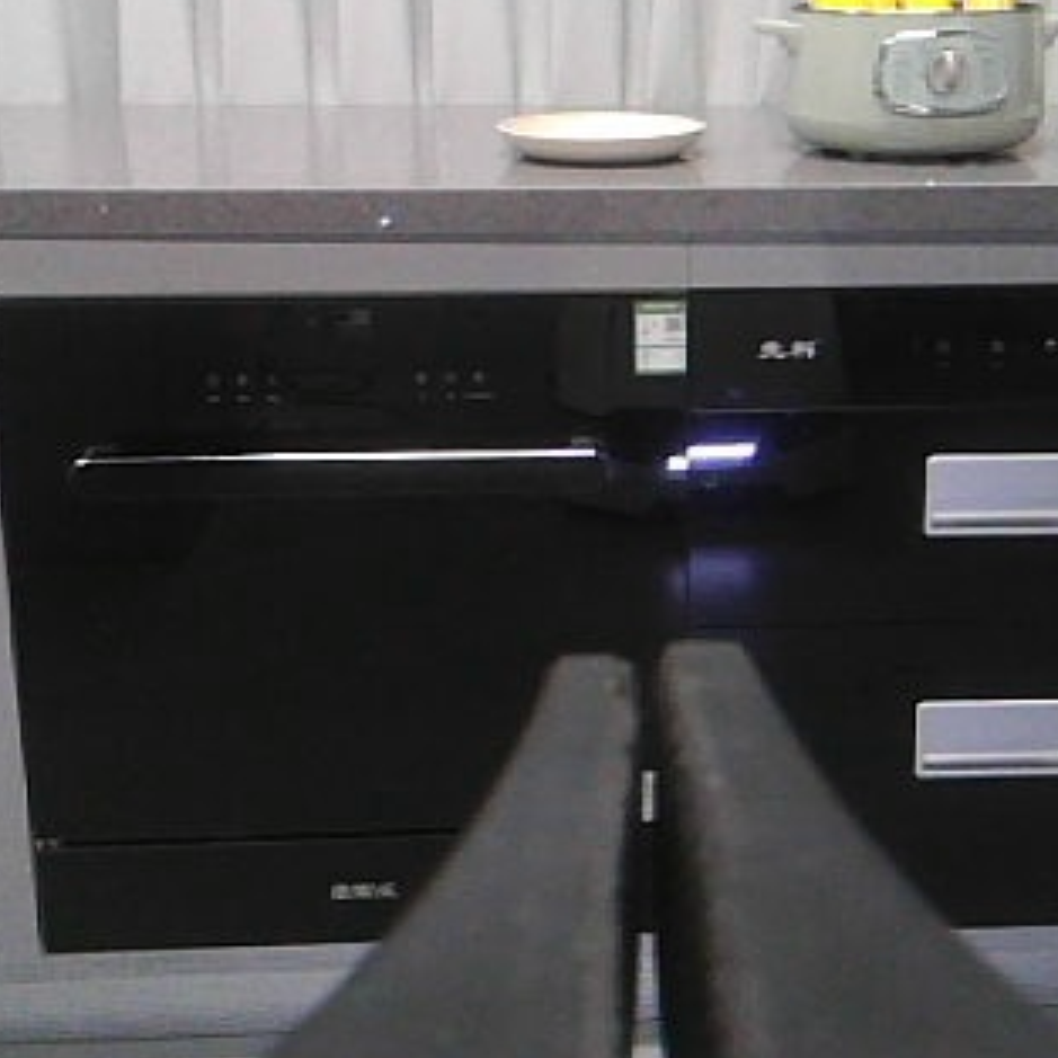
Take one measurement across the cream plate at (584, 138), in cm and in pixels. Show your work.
True size ≈ 17.8 cm
Edges: (505, 138), (701, 138)
Apparent size = 701 - 505 = 196 px
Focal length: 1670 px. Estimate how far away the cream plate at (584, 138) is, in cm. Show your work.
Distance = focal length × true size / apparent size = 1670 × 17.8 / 196 = 151.7 cm
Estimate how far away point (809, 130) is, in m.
1.557
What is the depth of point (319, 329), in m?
1.416
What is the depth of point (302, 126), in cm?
179.2
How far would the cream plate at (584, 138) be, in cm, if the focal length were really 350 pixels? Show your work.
Distance = focal length × true size / apparent size = 350 × 17.8 / 196 = 31.8 cm
